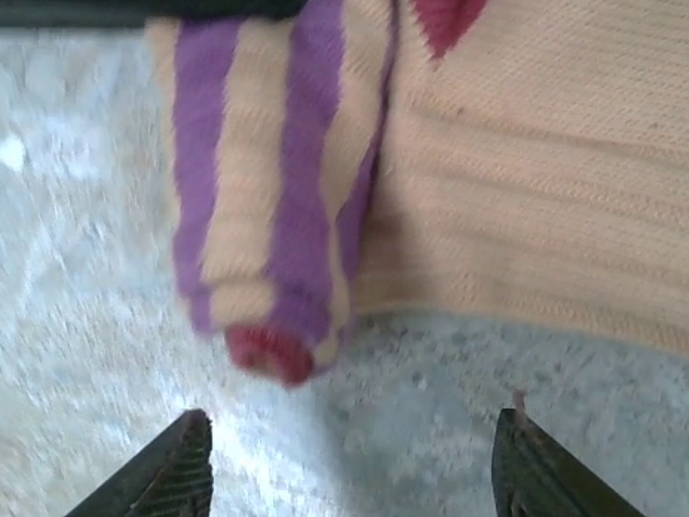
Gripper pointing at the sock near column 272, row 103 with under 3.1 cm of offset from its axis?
no
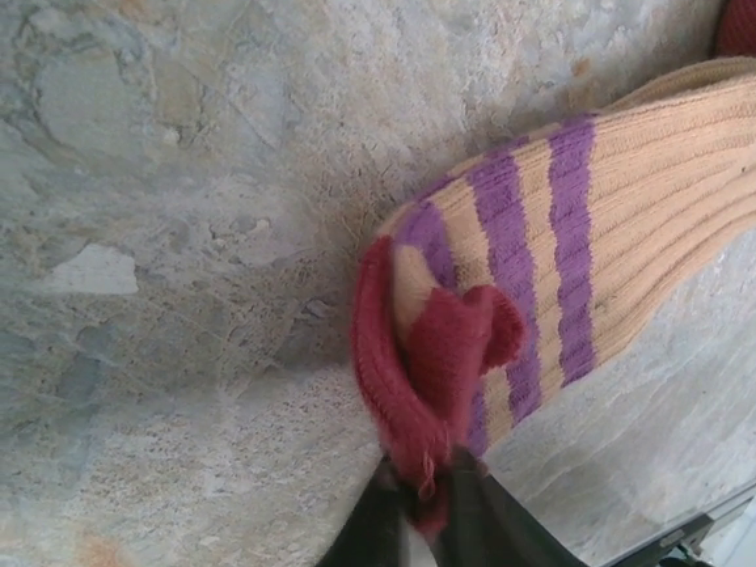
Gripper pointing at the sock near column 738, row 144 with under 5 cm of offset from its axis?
no
